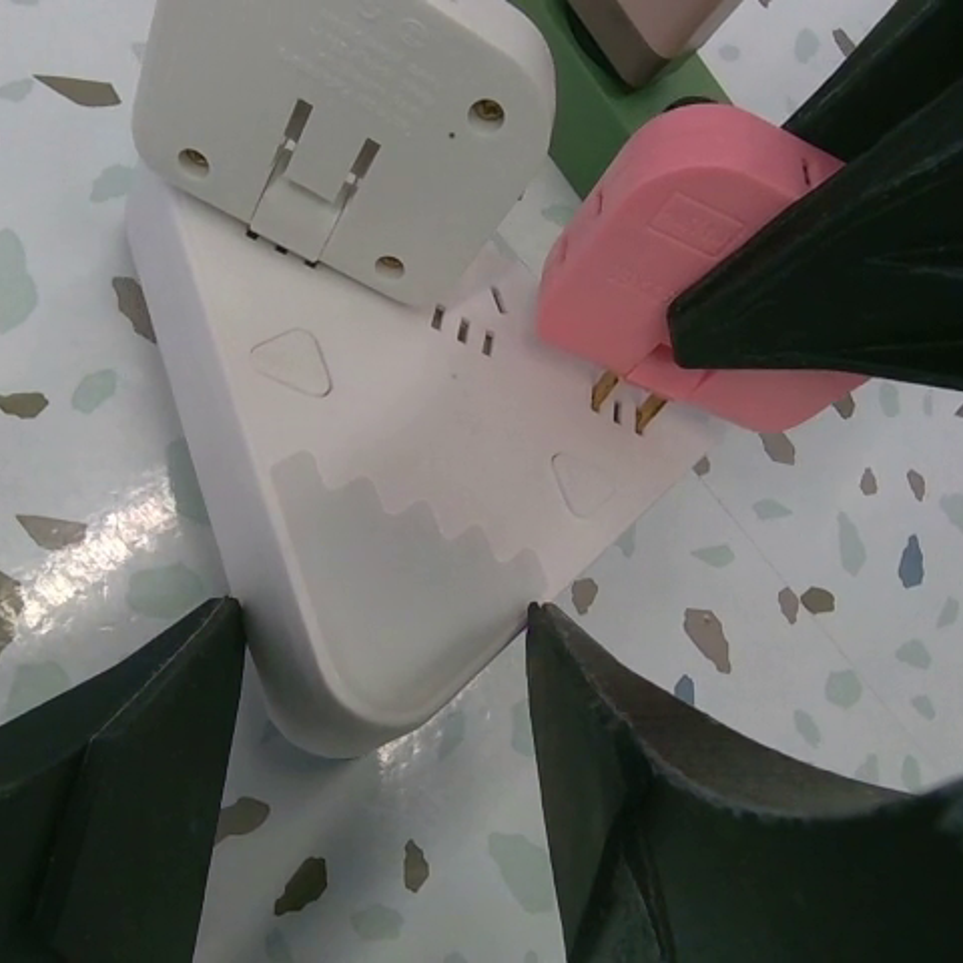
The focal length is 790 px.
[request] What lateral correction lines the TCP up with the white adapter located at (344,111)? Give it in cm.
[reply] Left: 0.5 centimeters
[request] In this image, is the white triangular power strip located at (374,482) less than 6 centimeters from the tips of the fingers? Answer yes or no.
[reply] Yes
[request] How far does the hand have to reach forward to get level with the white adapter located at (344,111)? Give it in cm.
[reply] Around 5.0 centimeters
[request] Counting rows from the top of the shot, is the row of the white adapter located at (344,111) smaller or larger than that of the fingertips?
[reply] Smaller
